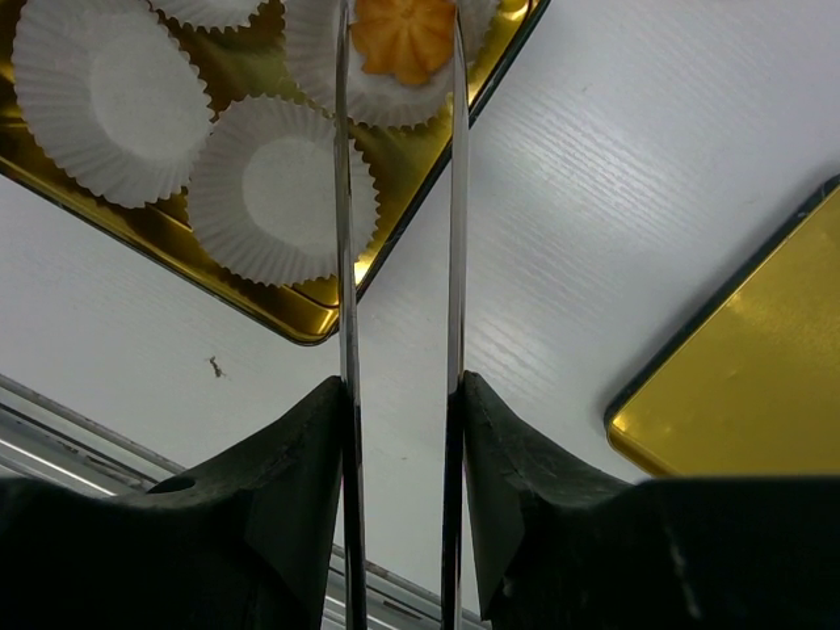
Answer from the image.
- Which thirds line could the tray at pixel 240,64 reach without crossing the centre of the frame: right or left?
- Left
- Sliding the camera sideways to centre the gold tin at pixel 739,399, which way should it move, left or right?
- Right
- Sweeping sideways from the photo's centre, which direction gets you to the tray at pixel 240,64 before you hit the edge, left or right?
- Left
